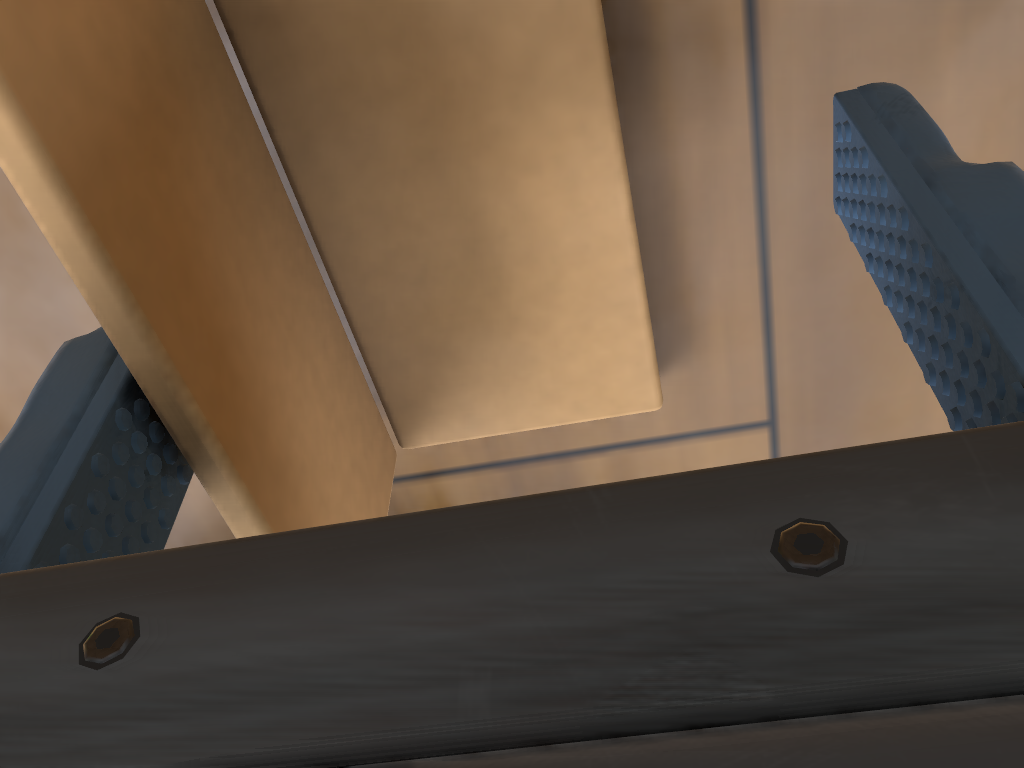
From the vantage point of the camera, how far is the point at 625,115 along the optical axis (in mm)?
166

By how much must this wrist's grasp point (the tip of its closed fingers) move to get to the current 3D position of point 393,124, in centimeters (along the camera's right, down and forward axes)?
(-2.1, -1.6, 0.5)

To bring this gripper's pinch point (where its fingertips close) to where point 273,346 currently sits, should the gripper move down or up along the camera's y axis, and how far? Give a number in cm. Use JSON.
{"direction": "down", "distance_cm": 2.2}

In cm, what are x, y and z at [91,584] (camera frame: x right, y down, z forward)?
(-3.3, 1.6, 7.2)

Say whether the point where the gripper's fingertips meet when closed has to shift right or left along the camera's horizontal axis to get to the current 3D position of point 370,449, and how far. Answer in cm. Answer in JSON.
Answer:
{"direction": "left", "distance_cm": 3.0}

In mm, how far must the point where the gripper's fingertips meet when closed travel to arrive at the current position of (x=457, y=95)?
22

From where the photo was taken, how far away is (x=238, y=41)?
0.479ft

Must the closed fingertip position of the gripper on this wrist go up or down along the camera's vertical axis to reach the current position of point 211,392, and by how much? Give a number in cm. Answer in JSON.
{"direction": "down", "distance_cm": 2.9}

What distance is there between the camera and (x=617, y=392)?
0.631 ft

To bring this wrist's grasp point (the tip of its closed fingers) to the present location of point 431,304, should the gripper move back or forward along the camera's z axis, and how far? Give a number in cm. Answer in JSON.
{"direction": "forward", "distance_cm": 2.8}

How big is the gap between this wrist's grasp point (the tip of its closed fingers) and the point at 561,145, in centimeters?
1.6

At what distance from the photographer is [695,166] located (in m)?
0.172

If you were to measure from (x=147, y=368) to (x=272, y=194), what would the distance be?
0.172 feet

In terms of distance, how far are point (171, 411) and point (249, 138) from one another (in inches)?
2.14

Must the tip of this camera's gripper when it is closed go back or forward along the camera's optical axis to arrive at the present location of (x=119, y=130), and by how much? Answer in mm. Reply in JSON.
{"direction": "back", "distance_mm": 40}

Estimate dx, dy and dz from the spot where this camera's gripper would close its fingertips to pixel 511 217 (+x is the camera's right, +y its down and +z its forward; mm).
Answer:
(-1, -2, 16)

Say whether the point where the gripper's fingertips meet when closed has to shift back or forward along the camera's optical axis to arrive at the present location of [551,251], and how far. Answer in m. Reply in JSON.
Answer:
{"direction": "forward", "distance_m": 0.020}

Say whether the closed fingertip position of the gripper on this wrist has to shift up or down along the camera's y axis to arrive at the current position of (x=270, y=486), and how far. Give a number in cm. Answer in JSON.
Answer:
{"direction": "down", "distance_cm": 4.4}

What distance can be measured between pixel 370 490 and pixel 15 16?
0.108m

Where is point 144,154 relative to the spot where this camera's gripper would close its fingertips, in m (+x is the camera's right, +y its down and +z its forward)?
(-0.048, -0.001, -0.035)
